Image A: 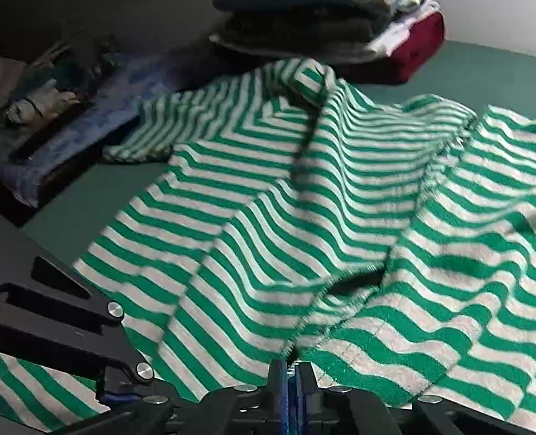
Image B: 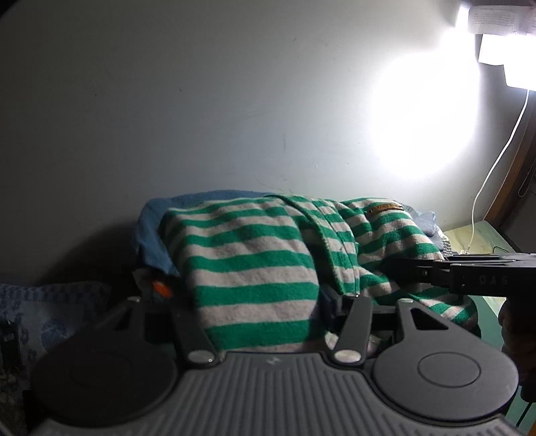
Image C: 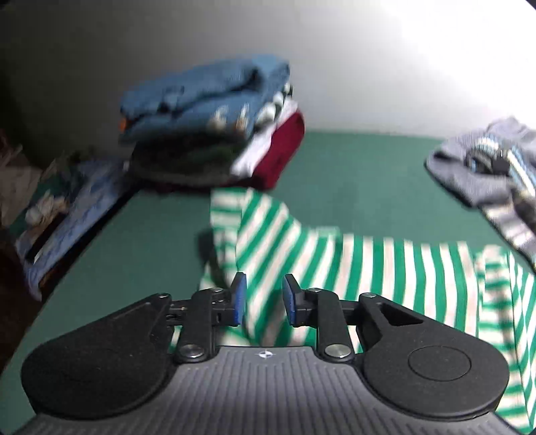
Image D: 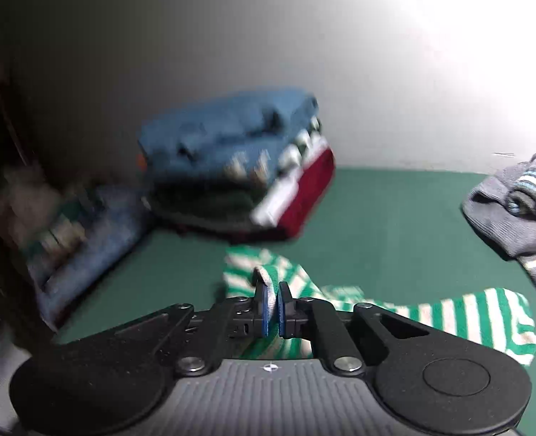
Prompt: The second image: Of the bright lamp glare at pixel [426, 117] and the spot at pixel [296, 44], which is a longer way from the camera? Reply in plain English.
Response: Between the bright lamp glare at pixel [426, 117] and the spot at pixel [296, 44], the greater distance from the camera belongs to the bright lamp glare at pixel [426, 117].

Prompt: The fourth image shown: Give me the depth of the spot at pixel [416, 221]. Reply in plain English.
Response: From where the picture was taken, the spot at pixel [416, 221] is about 0.288 meters away.

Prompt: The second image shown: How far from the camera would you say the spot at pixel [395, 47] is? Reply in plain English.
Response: Seen from the camera, the spot at pixel [395, 47] lies at a depth of 0.401 meters.

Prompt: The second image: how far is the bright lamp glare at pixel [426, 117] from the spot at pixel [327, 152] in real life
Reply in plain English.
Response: The distance of the spot at pixel [327, 152] from the bright lamp glare at pixel [426, 117] is about 0.332 meters.

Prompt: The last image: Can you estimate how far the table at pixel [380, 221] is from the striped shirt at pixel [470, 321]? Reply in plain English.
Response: The direct distance between the striped shirt at pixel [470, 321] and the table at pixel [380, 221] works out to 0.179 meters.

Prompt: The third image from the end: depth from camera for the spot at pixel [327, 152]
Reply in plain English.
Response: The camera's distance to the spot at pixel [327, 152] comes out to 0.523 meters.

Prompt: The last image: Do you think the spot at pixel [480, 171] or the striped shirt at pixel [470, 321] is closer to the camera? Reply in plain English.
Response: In the depth comparison of the spot at pixel [480, 171] and the striped shirt at pixel [470, 321], the closer one is the striped shirt at pixel [470, 321].

